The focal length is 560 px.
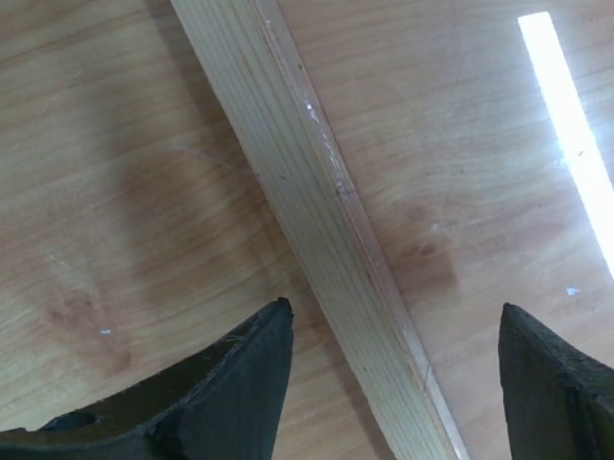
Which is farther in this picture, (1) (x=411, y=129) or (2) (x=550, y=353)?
(1) (x=411, y=129)

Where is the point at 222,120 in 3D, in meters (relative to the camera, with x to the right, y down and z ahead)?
(-0.020, -0.027, 0.144)

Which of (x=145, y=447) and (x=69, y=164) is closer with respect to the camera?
(x=145, y=447)

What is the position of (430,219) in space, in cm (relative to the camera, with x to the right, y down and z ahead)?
(3.5, -0.3, 15.6)

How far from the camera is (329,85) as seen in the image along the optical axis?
143 mm

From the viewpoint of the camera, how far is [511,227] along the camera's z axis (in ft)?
0.520

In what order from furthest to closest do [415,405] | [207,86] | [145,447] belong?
[415,405], [207,86], [145,447]

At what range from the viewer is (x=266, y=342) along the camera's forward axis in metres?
0.120

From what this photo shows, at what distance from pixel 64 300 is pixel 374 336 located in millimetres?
81

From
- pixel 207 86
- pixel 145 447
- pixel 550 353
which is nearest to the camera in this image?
pixel 145 447

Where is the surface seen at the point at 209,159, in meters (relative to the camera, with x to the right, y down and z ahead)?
(-0.024, -0.017, 0.146)

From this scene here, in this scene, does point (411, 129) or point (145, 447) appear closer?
point (145, 447)

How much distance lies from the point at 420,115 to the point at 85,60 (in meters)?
0.080

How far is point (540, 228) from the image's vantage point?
160 mm

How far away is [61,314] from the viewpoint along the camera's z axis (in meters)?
0.154

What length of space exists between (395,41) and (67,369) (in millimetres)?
121

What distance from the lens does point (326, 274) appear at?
0.491 feet

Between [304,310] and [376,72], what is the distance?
6.7 cm

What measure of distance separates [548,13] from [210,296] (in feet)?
0.385

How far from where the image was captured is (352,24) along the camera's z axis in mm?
140

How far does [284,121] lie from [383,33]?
1.36 inches

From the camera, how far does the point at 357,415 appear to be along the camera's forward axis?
17.2cm

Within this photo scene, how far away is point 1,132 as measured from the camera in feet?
0.463
